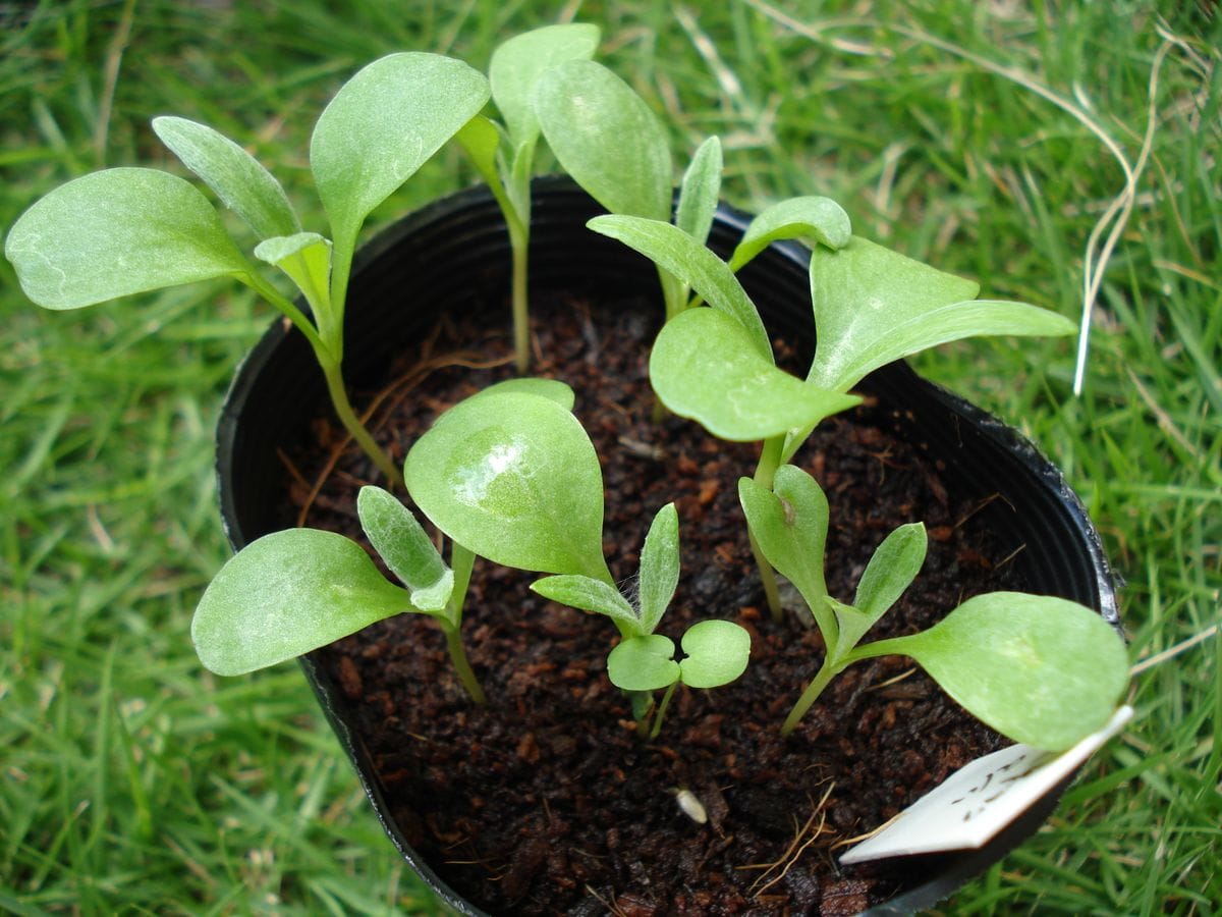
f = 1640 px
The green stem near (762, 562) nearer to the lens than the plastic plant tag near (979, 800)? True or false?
false
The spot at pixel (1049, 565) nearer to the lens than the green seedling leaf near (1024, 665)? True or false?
false
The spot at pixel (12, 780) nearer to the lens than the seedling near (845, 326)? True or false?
false
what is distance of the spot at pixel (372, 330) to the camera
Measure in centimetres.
Its depth is about 22.4 centimetres.
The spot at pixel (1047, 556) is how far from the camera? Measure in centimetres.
The camera is 19.0 centimetres from the spot at pixel (1047, 556).
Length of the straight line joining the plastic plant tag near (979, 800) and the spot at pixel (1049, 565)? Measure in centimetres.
I'd say 3.6 centimetres.
